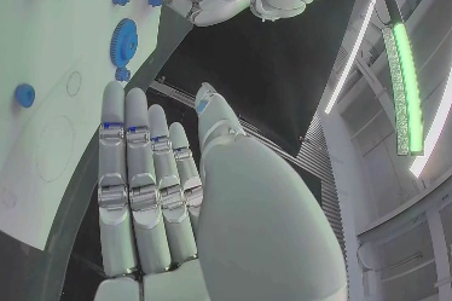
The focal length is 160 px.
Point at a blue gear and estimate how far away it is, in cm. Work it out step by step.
Location: (125, 40)
Opposite edges: (123, 19), (123, 67)
Size in the image = 67 − 19 = 48 px
Physical size ≈ 6.0 cm
Depth = focal length × physical size / size in the image = 160 × 6.0 / 48 = 20.0 cm
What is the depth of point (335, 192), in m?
1.466
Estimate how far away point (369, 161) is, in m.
2.050
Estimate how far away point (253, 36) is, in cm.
100.8
